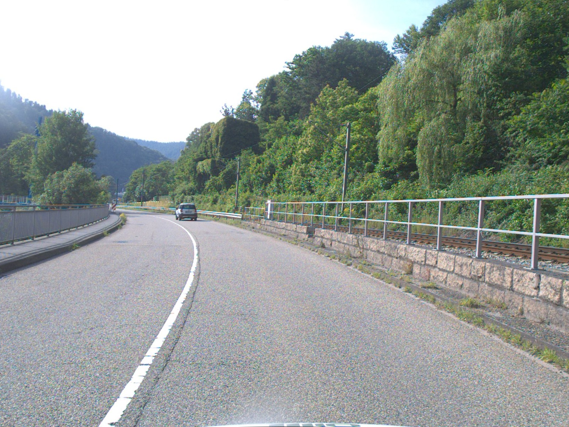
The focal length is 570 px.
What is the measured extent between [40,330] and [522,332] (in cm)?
596

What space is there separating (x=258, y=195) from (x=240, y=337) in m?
64.8

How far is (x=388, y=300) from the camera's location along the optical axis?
9.81 meters

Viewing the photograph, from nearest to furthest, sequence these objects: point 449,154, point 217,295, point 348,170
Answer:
1. point 217,295
2. point 449,154
3. point 348,170

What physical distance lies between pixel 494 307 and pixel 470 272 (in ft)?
5.04

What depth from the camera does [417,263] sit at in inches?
506

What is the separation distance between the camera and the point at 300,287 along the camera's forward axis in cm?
1134

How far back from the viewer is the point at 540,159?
93.1ft

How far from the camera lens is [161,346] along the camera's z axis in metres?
6.46

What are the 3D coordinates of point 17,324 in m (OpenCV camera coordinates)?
(-3.50, 1.39, 7.56)

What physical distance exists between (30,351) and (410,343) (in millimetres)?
4190

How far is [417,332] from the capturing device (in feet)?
23.8

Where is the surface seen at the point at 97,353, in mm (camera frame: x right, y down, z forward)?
(-1951, 1399, 6010)

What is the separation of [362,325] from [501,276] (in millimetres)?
2658

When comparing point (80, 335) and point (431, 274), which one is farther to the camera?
point (431, 274)

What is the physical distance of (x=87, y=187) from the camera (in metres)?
71.5

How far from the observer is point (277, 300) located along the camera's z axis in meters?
9.78

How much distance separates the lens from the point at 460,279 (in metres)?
10.5

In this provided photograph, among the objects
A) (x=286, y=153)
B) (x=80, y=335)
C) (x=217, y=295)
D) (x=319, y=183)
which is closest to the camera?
(x=80, y=335)

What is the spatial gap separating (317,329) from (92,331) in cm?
283

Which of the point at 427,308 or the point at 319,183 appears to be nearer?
the point at 427,308

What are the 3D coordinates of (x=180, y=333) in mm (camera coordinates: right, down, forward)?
(-1306, 1430, 7208)

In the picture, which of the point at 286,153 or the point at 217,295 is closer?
the point at 217,295
